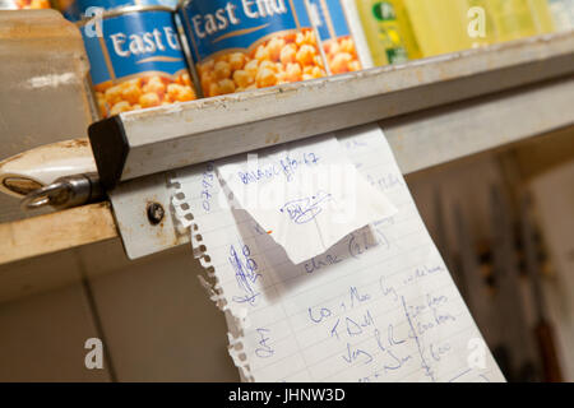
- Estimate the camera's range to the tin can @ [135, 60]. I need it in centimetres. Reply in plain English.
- The z-distance from the camera to the tin can @ [135, 60] is 59.9 centimetres.
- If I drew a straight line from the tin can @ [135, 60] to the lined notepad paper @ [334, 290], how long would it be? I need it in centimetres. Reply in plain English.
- From the tin can @ [135, 60] to the lined notepad paper @ [334, 290] it is 22.0 centimetres.
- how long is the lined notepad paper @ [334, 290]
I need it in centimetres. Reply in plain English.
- Based on the photo, the length of the lined notepad paper @ [334, 290] is estimated at 25.1 centimetres.
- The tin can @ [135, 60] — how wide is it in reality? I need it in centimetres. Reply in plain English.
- The tin can @ [135, 60] has a width of 8.0 centimetres.
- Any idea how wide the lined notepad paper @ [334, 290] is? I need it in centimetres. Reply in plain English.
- Side to side, the width of the lined notepad paper @ [334, 290] is about 16.9 centimetres.
